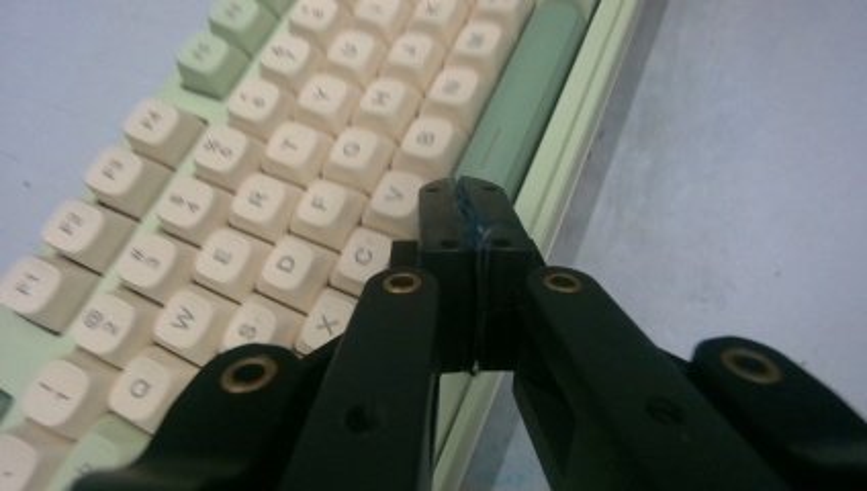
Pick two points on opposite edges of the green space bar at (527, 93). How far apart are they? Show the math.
Physical span ≈ 1.8 cm
Edges: (498, 81), (555, 106)
Span in pixels = √((555 − 498)² + (106 − 81)²) = 62 px
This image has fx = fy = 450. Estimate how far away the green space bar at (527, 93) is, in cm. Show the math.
Depth = focal length × physical span / span in pixels = 450 × 1.8 / 62 = 13.1 cm
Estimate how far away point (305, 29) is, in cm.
14.5
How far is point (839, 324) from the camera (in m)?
0.113
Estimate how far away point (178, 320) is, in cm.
11.4
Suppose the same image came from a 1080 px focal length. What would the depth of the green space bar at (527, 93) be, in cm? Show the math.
Depth = focal length × physical span / span in pixels = 1080 × 1.8 / 62 = 31.4 cm
